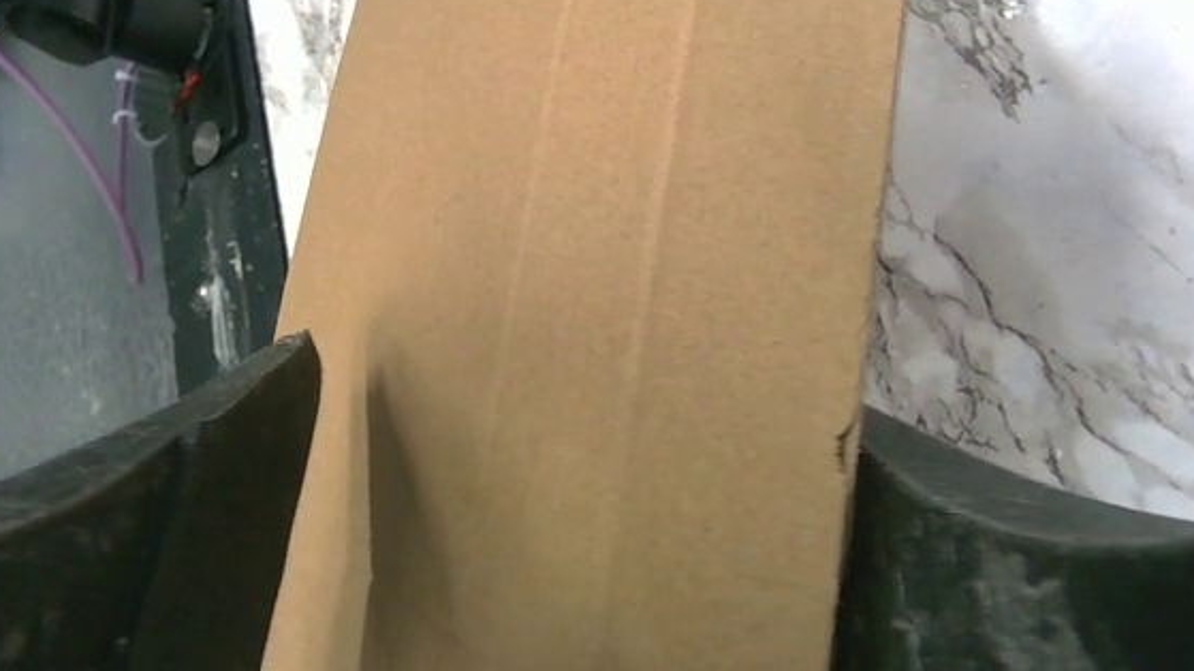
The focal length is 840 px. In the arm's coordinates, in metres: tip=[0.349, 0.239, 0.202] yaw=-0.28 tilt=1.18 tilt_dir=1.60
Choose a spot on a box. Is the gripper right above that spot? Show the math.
Box: at (582, 276)
Where the gripper would land: (516, 350)
Gap right in the image ≈ 0.030 m
Gap up in the image ≈ 0.007 m
Image right, in the arm's axes = (cos(yaw), sin(yaw)) = (cos(-0.28), sin(-0.28)) = (0.961, -0.276)
Image up, in the arm's axes = (-sin(yaw), cos(yaw)) = (0.276, 0.961)
Move = gap right × image right + gap up × image up = 0.030 × (0.961, -0.276) + 0.007 × (0.276, 0.961) = (0.031, -0.002) m
New position = tip + move = (0.349, 0.239) + (0.031, -0.002) = (0.380, 0.237) m
Length of the move = √(0.031² + (-0.002)²) = 0.031 m
Lined up (within 0.02 m)? 0.031 ≥ 0.02, so no
